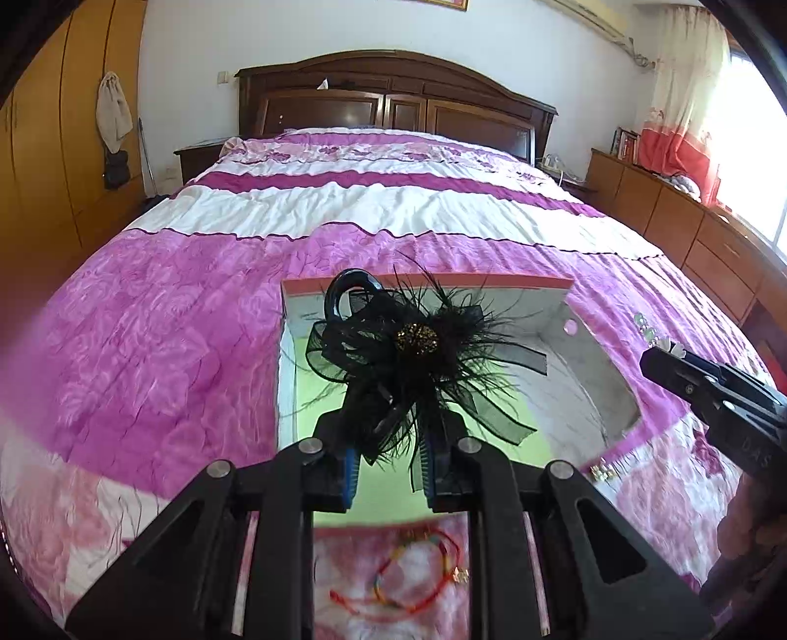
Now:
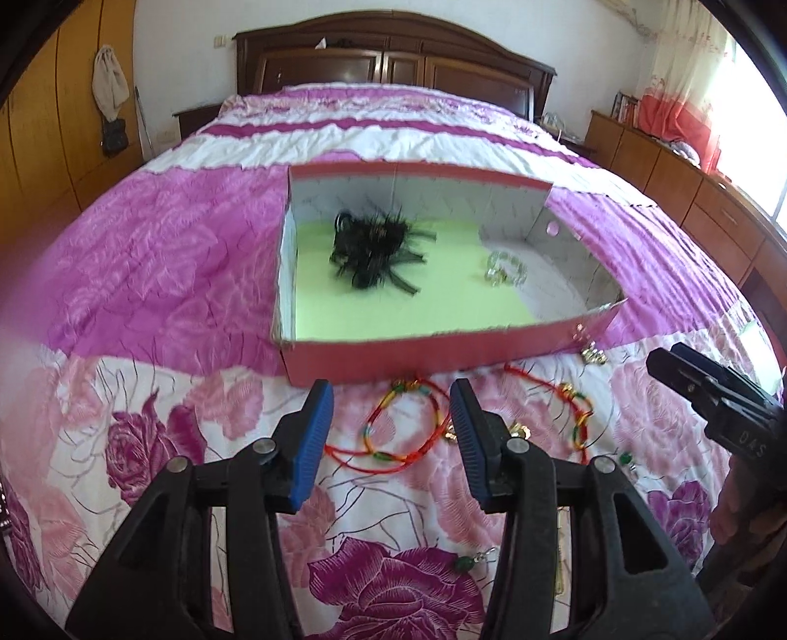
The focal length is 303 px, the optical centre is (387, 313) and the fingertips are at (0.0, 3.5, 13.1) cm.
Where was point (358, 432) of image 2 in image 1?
[369, 583]
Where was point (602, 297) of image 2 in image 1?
[618, 409]
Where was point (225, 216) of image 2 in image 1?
[217, 314]
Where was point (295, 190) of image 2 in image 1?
[290, 306]
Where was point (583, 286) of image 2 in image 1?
[598, 392]
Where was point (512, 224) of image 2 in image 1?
[527, 321]
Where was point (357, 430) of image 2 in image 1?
[367, 581]
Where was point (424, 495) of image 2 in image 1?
[430, 631]
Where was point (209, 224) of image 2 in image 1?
[199, 325]
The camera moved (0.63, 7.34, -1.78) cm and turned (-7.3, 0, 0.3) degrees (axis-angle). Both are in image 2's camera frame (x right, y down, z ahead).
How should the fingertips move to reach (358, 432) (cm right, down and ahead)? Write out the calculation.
In image 1: (369, 583)
Lens distortion: too large to triangulate
Depth by eye ≈ 16.1 cm
Right of the camera ≈ -1.6 cm
Down from the camera ≈ 6.7 cm
From the fingertips = (right, down, depth) − fingertips = (-1.6, 6.7, 16.1) − (0.0, 3.5, 13.1) = (-1.6, 3.2, 3.0) cm
Between the fingers? no
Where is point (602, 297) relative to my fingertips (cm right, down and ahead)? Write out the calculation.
In image 1: (618, 409)
Lens distortion: too large to triangulate
Depth by eye ≈ 23.3 cm
Right of the camera ≈ 20.3 cm
Down from the camera ≈ -1.6 cm
From the fingertips = (right, down, depth) − fingertips = (20.3, -1.6, 23.3) − (0.0, 3.5, 13.1) = (20.3, -5.1, 10.2) cm
Between the fingers? no
